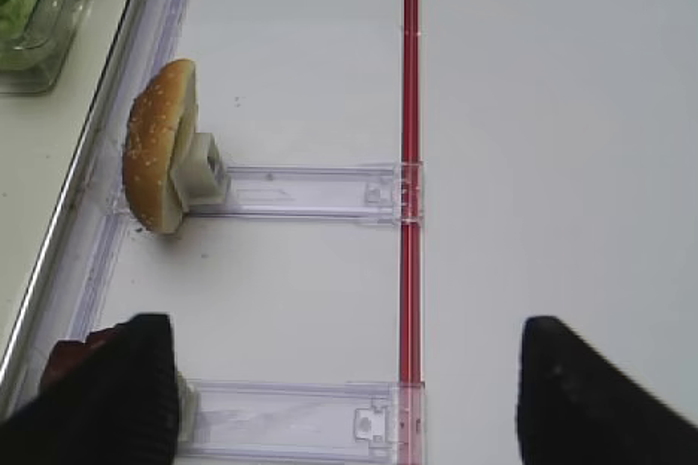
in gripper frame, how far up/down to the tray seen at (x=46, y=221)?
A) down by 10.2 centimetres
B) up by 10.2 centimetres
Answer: A
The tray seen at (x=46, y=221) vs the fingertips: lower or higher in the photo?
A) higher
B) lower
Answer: A
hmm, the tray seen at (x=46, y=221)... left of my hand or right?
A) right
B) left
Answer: B
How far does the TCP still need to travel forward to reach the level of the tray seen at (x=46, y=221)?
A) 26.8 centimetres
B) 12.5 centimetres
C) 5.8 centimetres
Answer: A
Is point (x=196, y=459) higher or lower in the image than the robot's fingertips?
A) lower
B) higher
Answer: A
